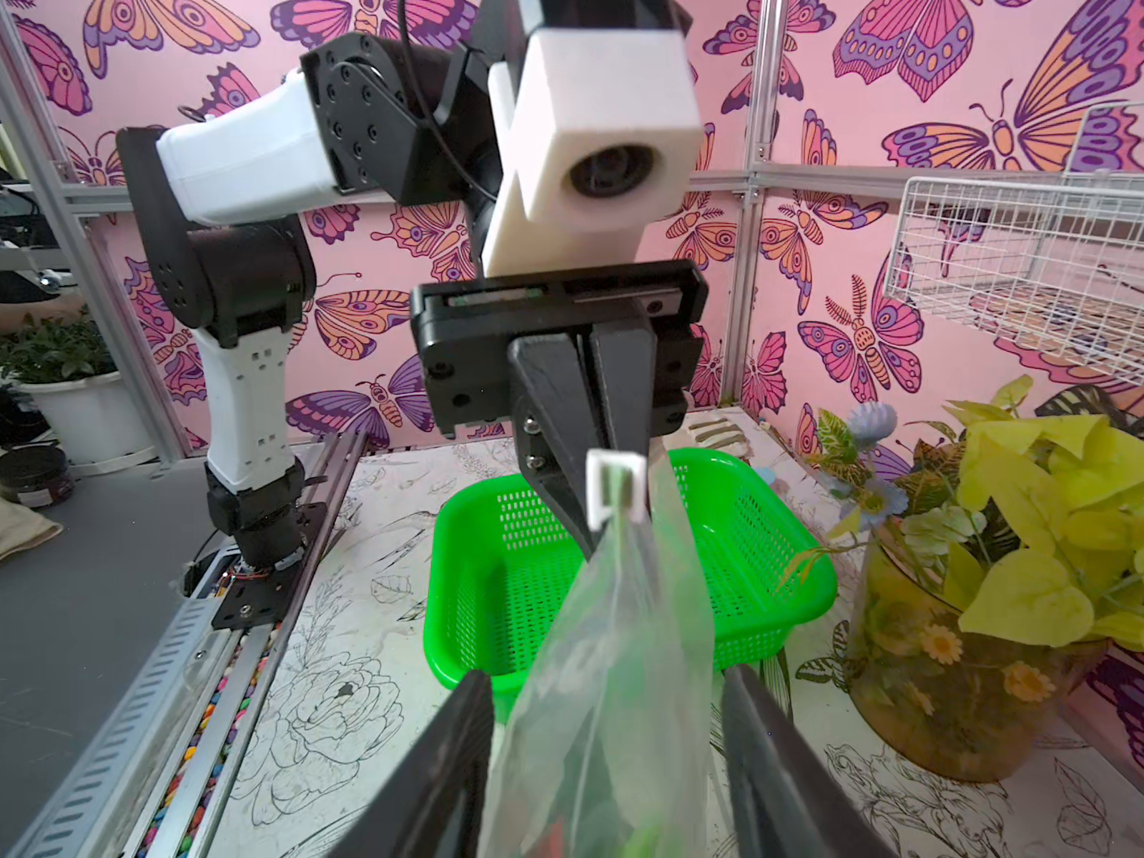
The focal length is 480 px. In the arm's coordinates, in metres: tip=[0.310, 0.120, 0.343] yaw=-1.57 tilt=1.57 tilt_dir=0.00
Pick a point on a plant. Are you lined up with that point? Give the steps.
Plant: at (1047, 558)
Spot straight below the gripper: below the image
Offset right in the image ≈ 0.227 m
Offset up in the image ≈ 0.133 m
Image right, in the arm's axes = (cos(yaw), sin(yaw)) = (cos(-1.57), sin(-1.57)) = (0.001, -1.000)
Image up, in the arm's axes = (-sin(yaw), cos(yaw)) = (1.000, 0.001)
Move = offset right × image right + offset up × image up = 0.227 × (0.001, -1.000) + 0.133 × (1.000, 0.001) = (0.133, -0.227) m
Target = tip + move = (0.310, 0.120) + (0.133, -0.227) = (0.443, -0.107) m
Length of the move = √(0.133² + (-0.227)²) = 0.263 m
Lined up (within 0.02 m)? 0.263 ≥ 0.02, so no
